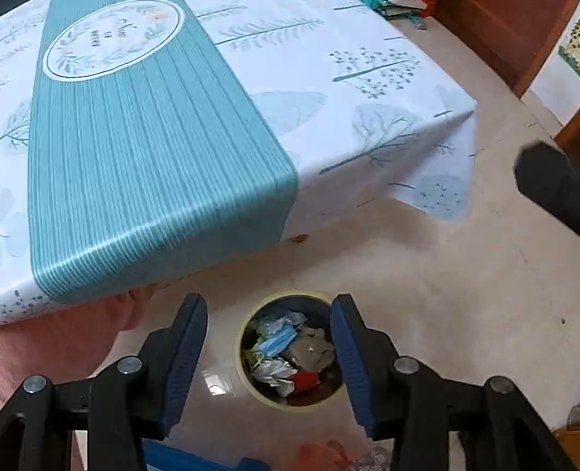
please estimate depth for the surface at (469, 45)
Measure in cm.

165.2

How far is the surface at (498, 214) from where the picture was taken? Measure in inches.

45.2

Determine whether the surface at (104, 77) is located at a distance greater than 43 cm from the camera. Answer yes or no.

no

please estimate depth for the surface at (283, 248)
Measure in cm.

100.4

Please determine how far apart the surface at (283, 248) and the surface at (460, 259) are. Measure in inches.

24.4

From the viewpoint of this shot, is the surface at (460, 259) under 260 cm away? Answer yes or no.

yes

